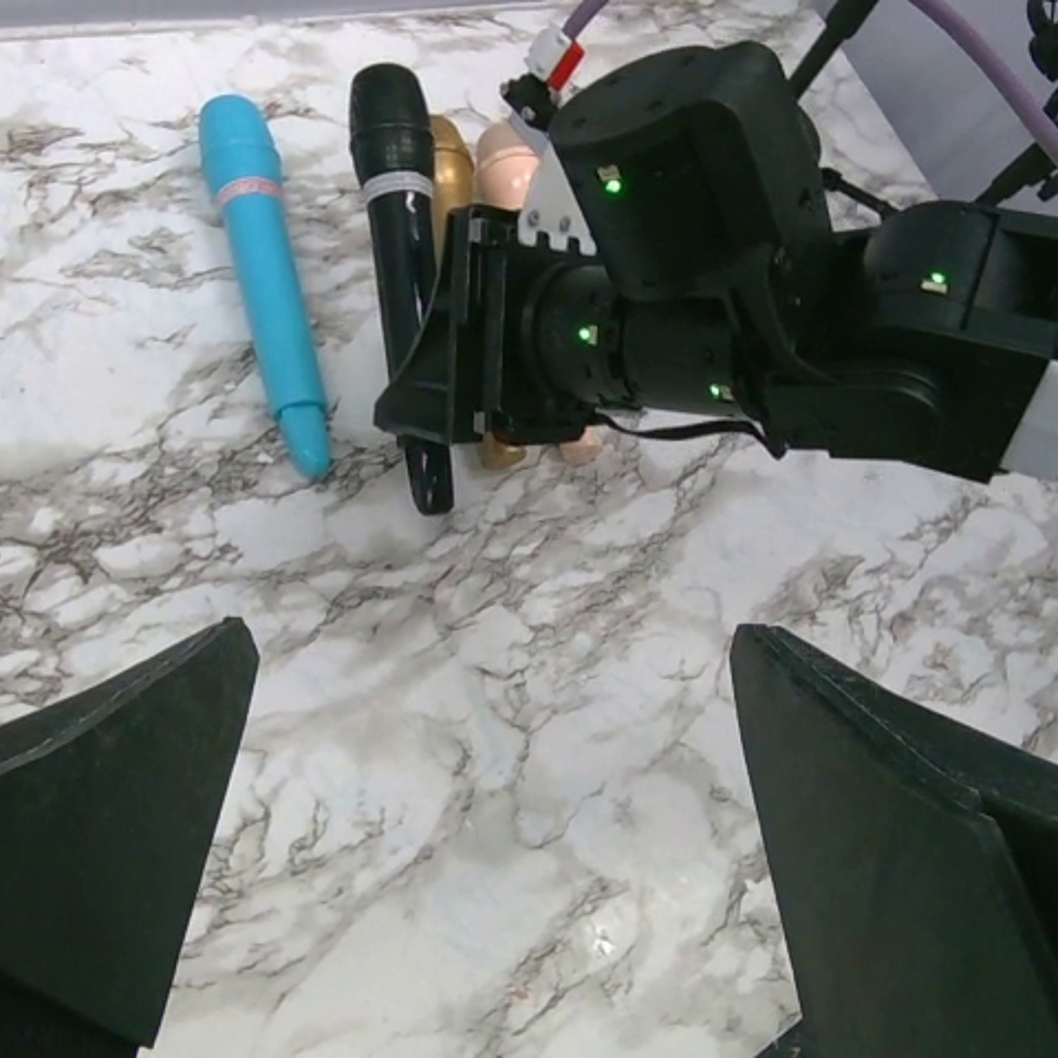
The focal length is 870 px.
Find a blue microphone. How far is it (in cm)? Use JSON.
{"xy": [243, 166], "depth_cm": 49.0}
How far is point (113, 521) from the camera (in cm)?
43.6
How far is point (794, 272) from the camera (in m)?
0.273
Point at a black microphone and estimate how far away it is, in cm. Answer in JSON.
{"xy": [389, 122], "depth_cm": 43.2}
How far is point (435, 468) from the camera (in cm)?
44.6
